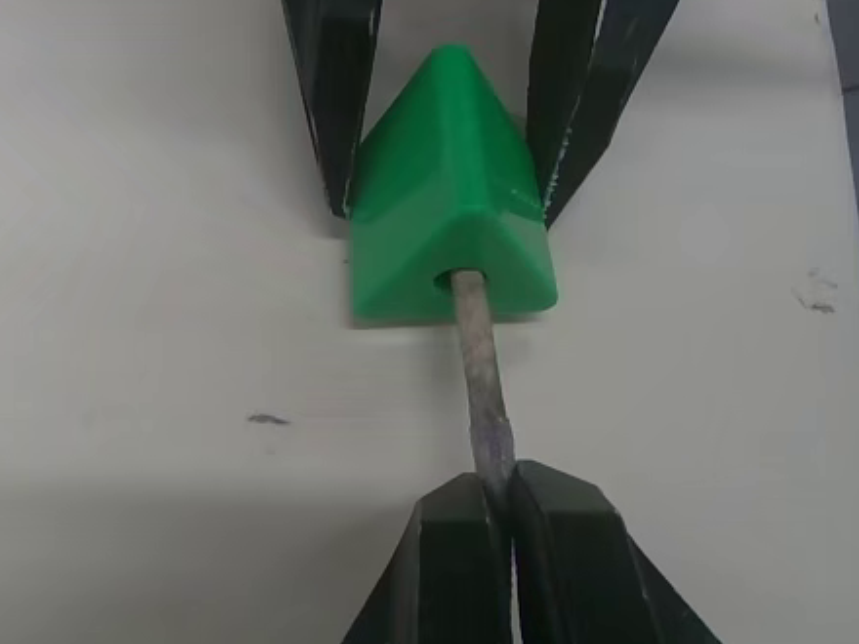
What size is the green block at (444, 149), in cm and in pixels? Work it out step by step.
True span ~ 3.3 cm
Opposite edges: (438, 50), (452, 270)
Apparent span = sqrt((452 - 438)**2 + (270 - 50)**2) = 220 px
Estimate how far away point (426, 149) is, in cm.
11.0
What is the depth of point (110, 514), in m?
0.115
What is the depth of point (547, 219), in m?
0.126
